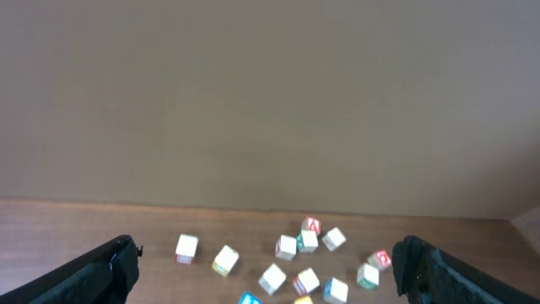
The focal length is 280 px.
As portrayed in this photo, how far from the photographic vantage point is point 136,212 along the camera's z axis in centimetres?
48.6

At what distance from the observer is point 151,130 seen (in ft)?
1.25

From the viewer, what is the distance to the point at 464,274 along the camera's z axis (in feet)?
0.22

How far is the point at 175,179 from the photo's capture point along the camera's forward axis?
0.46 metres

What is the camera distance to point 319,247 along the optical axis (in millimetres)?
554

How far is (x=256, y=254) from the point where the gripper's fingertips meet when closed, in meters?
0.43

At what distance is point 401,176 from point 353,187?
10.1cm

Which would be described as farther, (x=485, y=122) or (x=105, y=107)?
(x=485, y=122)

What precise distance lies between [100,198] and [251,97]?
12.82 inches

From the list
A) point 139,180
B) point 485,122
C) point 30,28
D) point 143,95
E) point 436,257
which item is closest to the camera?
point 436,257

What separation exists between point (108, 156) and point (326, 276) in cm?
42.8

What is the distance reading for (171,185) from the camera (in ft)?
1.55

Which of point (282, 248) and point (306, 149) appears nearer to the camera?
point (306, 149)

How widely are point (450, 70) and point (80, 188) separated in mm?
597

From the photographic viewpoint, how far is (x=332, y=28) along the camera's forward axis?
0.32 metres

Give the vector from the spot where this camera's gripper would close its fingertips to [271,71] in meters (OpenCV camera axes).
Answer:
(0.002, -0.135, 0.248)

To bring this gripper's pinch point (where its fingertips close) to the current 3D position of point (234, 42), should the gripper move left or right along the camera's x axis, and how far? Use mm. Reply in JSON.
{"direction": "left", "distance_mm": 39}

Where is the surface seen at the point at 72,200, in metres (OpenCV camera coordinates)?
(-0.338, 0.082, 0.462)

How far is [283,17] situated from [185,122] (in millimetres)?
189

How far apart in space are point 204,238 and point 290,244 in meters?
0.16

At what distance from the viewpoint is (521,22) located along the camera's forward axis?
345 mm

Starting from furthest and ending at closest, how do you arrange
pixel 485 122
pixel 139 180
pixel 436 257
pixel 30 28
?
pixel 485 122 → pixel 139 180 → pixel 30 28 → pixel 436 257

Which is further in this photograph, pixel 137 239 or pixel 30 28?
pixel 137 239

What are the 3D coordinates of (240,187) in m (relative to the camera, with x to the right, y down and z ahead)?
(-0.055, 0.064, 0.509)

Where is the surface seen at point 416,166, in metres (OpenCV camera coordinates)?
(0.295, 0.029, 0.551)

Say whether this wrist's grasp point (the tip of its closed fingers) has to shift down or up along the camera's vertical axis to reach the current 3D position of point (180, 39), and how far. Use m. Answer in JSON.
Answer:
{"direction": "up", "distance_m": 0.157}

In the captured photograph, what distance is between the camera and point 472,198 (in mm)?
691
